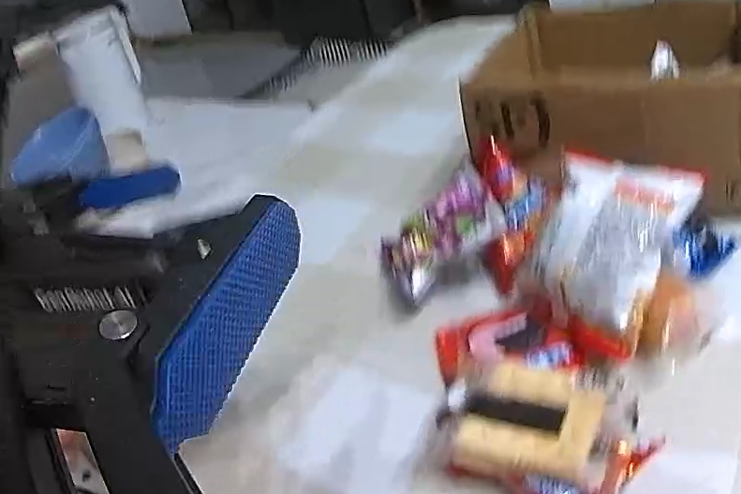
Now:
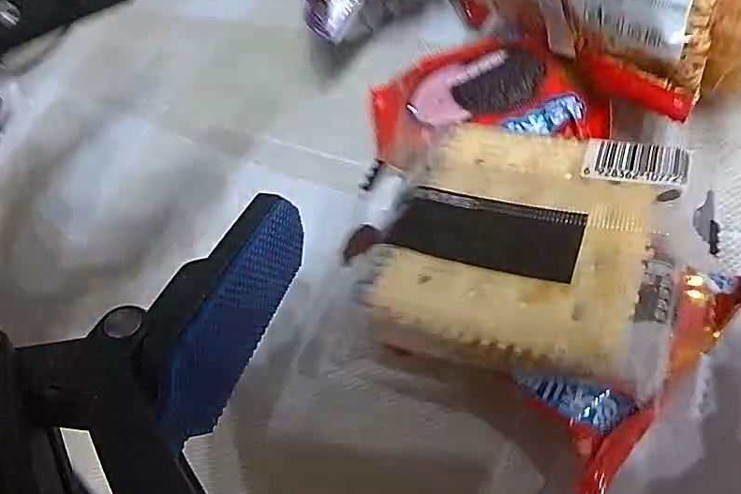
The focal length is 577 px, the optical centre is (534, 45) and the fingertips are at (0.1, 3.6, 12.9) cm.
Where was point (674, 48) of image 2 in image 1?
[621, 324]
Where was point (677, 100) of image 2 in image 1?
[622, 353]
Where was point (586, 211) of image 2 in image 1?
[567, 402]
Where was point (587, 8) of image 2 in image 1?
[575, 302]
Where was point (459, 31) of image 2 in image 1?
[494, 298]
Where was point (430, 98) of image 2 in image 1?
[480, 343]
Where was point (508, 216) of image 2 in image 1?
[526, 404]
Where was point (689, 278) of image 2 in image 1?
[619, 442]
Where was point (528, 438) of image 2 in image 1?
out of view
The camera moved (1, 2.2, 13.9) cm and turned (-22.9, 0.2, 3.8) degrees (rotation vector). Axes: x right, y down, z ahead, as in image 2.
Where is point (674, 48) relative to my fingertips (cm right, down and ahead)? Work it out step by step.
In image 1: (621, 324)
Lens distortion: too large to triangulate
Depth by eye ≈ 14.4 cm
Right of the camera = (x − centre x) × depth ÷ focal length = (674 − 534) × 14.4 ÷ 577 = 3.5 cm
Down from the camera = (y − centre y) × depth ÷ focal length = (48 − 45) × 14.4 ÷ 577 = 0.1 cm
Offset = (right, down, depth) − fingertips = (3.5, 0.1, 14.4) − (0.1, 3.6, 12.9) = (3.4, -3.5, 1.5) cm
Would closing now pinch that exact spot? no
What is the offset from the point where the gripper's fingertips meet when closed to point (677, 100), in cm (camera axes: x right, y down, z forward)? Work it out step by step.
In image 1: (622, 353)
Lens distortion: too large to triangulate
Depth by eye ≈ 14.9 cm
Right of the camera = (x − centre x) × depth ÷ focal length = (677 − 534) × 14.9 ÷ 577 = 3.7 cm
Down from the camera = (y − centre y) × depth ÷ focal length = (100 − 45) × 14.9 ÷ 577 = 1.4 cm
Offset = (right, down, depth) − fingertips = (3.7, 1.4, 14.9) − (0.1, 3.6, 12.9) = (3.6, -2.2, 2.0) cm
Would closing now pinch that exact spot? no
